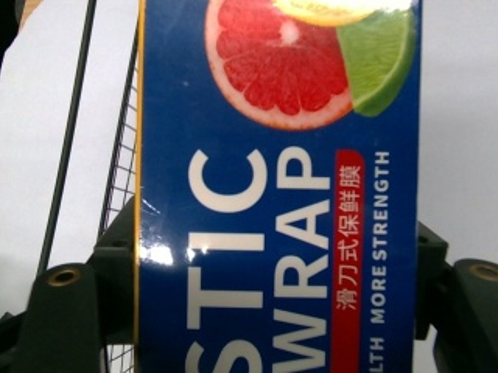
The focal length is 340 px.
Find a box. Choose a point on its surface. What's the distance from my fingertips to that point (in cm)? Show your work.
Where the fingertips would meet: pixel (253, 206), depth ≈ 11.2 cm
Box: pixel (276, 223), depth ≈ 5.7 cm
Forward = object depth − fingertip depth = 5.7 − 11.2 = -5.5 cm
Right of the fingertips ≈ -0.1 cm
Down from the fingertips ≈ 0.0 cm
Straight-line distance = √(forward² + right² + down²) = √((-5.5)² + (-0.1)² + 0.0²) = 5.5 cm
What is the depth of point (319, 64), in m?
0.06
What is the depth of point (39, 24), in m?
0.36
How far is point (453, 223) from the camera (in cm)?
20.5
